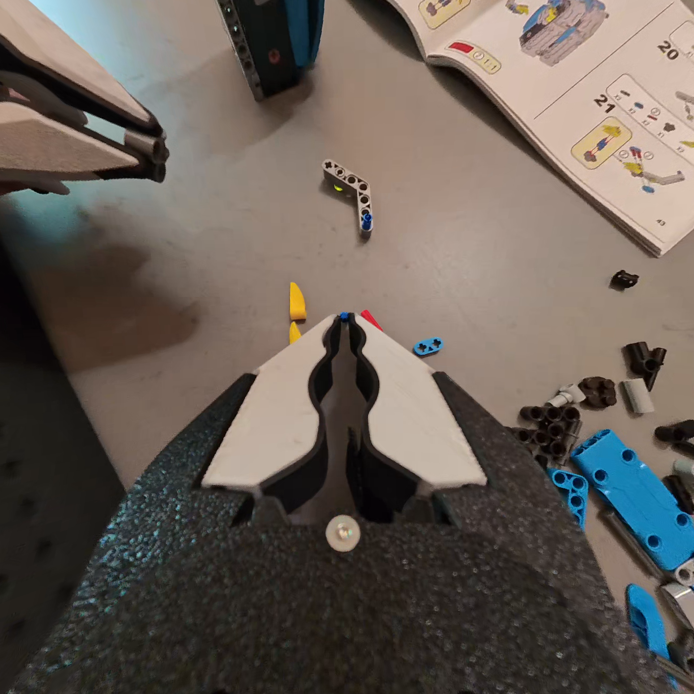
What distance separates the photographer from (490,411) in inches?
5.92

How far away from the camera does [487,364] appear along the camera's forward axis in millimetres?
155

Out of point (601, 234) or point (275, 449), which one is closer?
point (275, 449)

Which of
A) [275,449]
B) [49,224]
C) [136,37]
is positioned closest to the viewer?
[275,449]

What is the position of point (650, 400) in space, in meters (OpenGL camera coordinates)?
(0.145, -0.026, -0.140)

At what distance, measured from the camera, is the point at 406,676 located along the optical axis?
37 mm

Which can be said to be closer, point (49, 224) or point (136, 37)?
point (49, 224)

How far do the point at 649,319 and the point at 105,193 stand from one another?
0.330 m

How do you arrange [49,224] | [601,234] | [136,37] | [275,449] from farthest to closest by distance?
1. [136,37]
2. [49,224]
3. [601,234]
4. [275,449]

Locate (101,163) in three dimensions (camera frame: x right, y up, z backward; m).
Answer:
(-0.075, 0.056, -0.090)

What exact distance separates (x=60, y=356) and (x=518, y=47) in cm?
32.8

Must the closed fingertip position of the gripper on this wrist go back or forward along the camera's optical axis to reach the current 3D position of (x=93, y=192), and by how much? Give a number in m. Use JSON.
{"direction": "forward", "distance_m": 0.039}

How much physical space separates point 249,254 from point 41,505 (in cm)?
16.1

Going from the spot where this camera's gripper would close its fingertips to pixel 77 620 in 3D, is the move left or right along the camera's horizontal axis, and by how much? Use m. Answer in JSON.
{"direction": "left", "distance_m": 0.041}

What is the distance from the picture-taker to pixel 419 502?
2.33 inches

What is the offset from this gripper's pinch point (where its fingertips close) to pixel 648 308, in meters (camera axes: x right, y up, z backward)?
(0.160, 0.005, -0.002)

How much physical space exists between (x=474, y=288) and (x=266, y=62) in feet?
0.610

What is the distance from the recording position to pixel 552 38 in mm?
174

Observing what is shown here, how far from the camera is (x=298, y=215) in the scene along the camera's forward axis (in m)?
0.179

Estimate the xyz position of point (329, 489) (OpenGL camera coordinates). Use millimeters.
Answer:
(-9, -73, -148)

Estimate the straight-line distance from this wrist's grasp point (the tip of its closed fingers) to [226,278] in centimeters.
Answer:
7.9

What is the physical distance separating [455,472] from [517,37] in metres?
0.253

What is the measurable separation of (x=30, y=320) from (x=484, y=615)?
0.250 meters

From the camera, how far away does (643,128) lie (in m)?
0.169

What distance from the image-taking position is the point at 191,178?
0.619 ft

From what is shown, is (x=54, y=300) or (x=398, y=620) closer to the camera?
(x=398, y=620)

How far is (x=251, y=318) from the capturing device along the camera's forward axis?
169 millimetres
